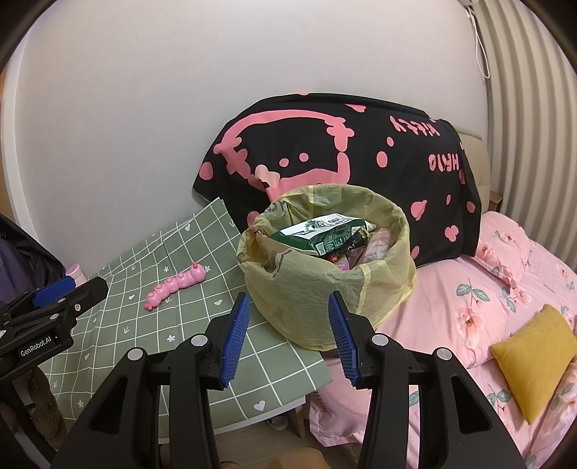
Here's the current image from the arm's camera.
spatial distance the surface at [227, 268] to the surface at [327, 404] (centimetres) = 33.9
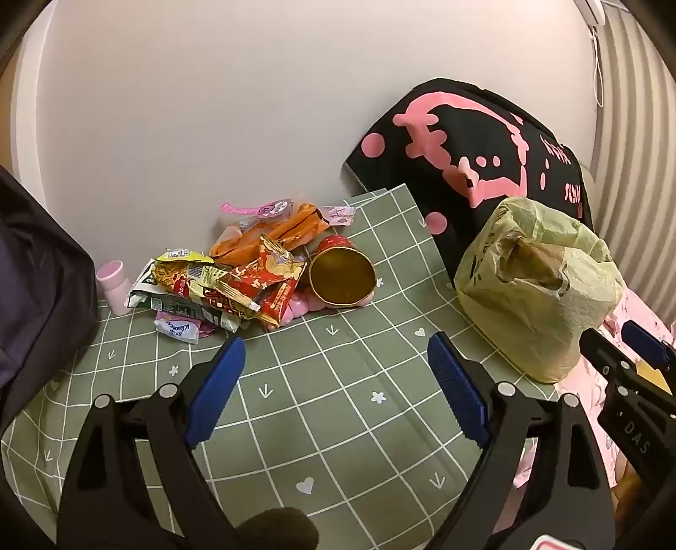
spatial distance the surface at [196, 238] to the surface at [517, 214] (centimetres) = 46.6
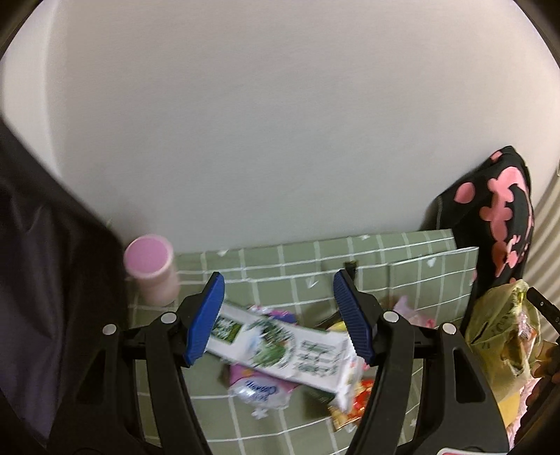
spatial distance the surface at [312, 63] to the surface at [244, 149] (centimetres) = 9.2
